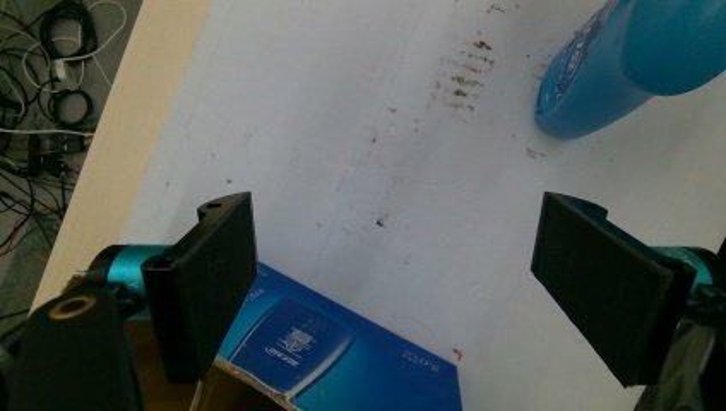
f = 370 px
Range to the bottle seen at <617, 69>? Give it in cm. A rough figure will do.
Estimated at 19 cm.
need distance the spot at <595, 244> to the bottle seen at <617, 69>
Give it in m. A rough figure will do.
That's roughly 0.15 m.
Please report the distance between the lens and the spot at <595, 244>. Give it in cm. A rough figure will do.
It's roughly 8 cm from the lens.
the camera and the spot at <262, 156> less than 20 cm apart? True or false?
false
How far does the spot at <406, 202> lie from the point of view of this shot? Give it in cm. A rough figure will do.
The depth is 34 cm.
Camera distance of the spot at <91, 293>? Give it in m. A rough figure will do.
The spot at <91, 293> sits about 0.07 m away.
